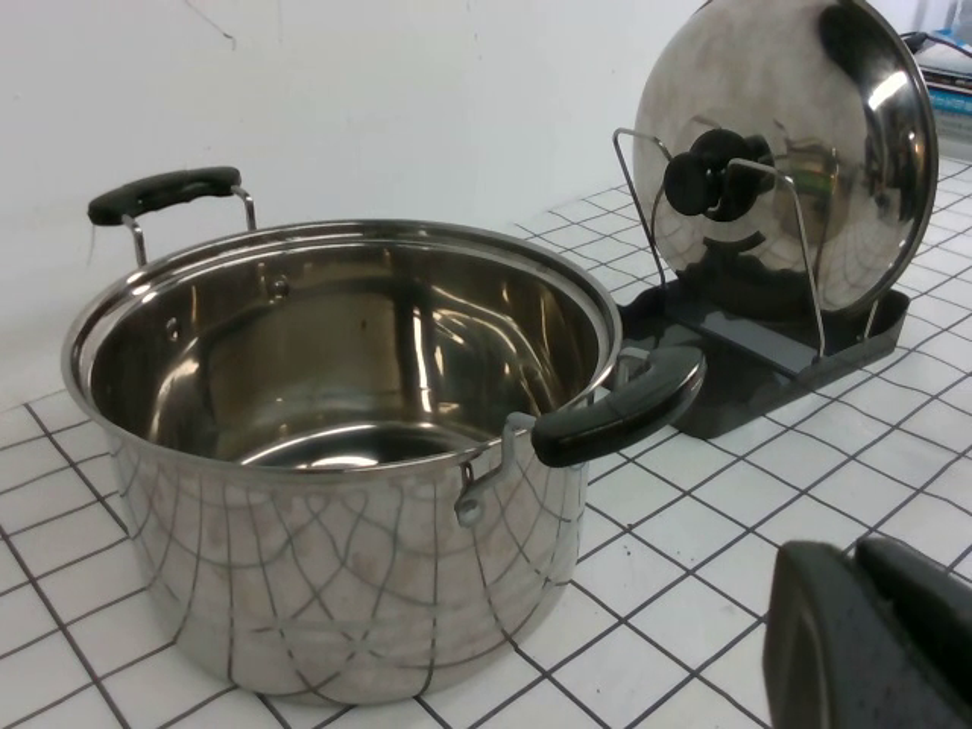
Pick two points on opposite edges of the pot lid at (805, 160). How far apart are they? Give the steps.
Actual span ≈ 18.9 cm
Edges: (634, 160), (936, 160)
Span in pixels = 936 - 634 = 302 px
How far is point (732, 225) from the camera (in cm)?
56.4
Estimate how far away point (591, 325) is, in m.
0.413
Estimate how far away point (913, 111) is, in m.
0.478
